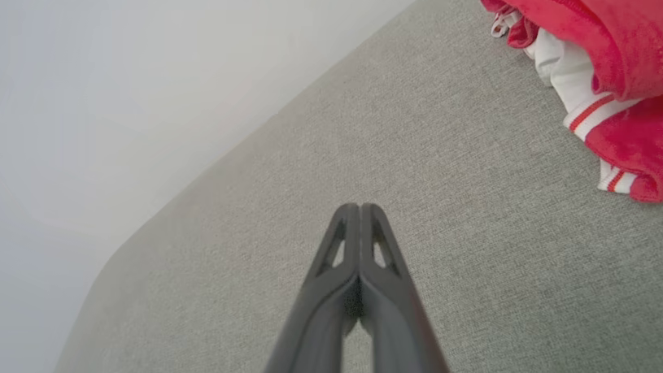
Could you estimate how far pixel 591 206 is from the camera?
0.177m

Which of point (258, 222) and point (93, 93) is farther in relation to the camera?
point (93, 93)

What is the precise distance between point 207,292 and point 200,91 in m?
0.345

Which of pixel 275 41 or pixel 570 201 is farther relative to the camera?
pixel 275 41

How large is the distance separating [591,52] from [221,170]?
0.442 meters

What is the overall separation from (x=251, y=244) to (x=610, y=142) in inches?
11.00

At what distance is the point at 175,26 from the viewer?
56.6cm

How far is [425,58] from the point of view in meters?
0.318

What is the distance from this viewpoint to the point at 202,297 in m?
0.375

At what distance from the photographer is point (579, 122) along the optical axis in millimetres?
179

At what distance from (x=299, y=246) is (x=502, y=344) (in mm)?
165

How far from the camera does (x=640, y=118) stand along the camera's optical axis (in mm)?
163

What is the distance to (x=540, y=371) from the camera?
0.167 metres

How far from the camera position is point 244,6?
56.4 cm

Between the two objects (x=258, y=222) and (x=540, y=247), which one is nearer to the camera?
(x=540, y=247)

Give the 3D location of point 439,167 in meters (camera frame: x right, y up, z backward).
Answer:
(0.068, 0.012, -0.249)

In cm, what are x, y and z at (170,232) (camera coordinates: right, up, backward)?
(-20.6, -5.7, -53.5)

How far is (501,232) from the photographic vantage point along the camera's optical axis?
20.2 cm

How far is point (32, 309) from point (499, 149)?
90.9cm

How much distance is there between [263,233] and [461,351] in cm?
20.4

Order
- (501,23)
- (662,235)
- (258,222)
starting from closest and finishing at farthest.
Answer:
(662,235) → (501,23) → (258,222)

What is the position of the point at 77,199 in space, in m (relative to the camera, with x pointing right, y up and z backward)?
(-0.420, -0.021, -0.687)

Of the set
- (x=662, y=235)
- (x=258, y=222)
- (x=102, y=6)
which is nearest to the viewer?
(x=662, y=235)
